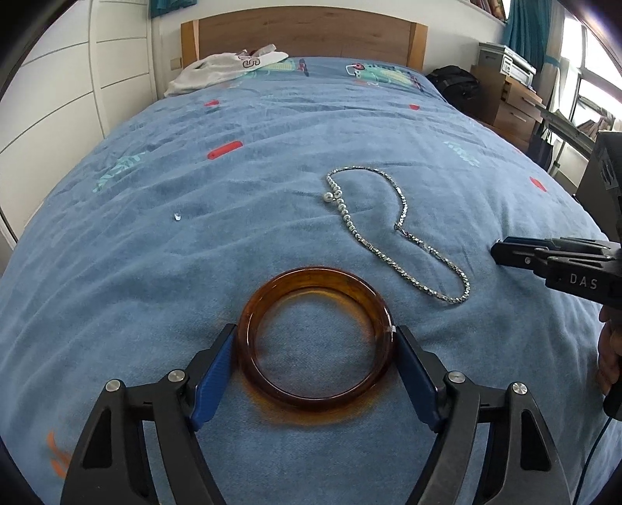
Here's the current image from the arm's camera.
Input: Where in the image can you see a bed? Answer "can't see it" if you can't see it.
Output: [271, 128]
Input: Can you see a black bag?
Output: Yes.
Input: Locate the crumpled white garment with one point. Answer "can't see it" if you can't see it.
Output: [218, 72]
